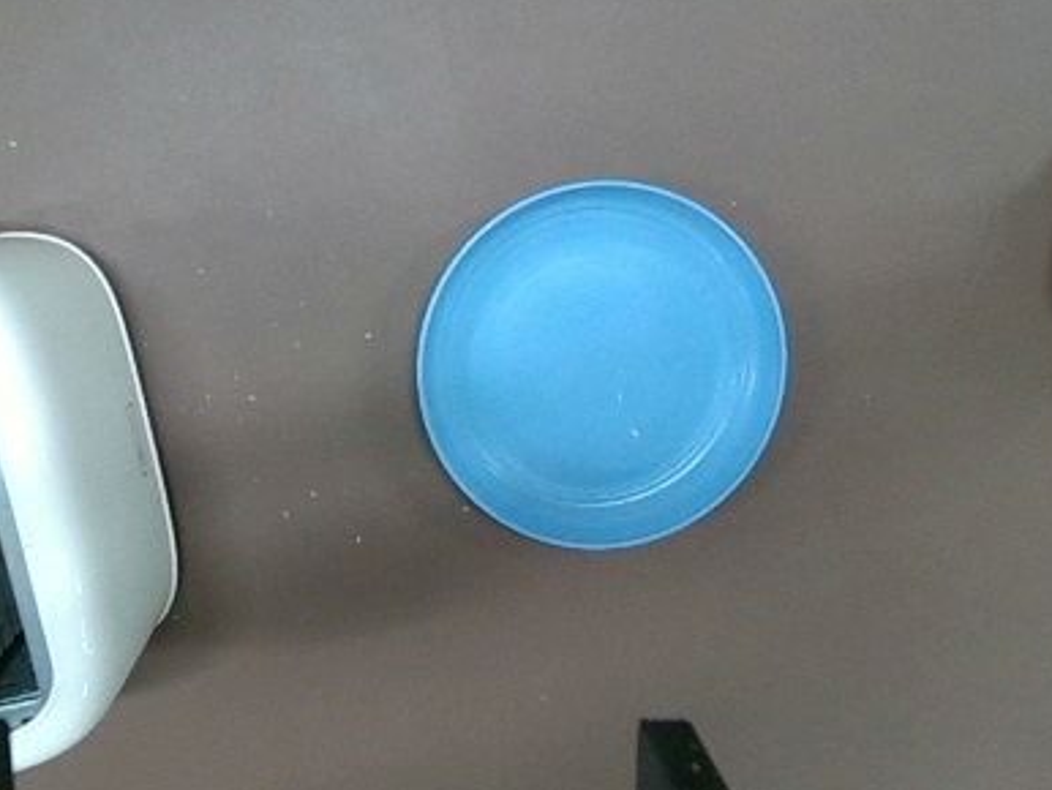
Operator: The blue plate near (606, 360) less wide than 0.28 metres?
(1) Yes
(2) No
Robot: 1
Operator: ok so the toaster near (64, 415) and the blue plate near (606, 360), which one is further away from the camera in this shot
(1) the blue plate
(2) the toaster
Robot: 1
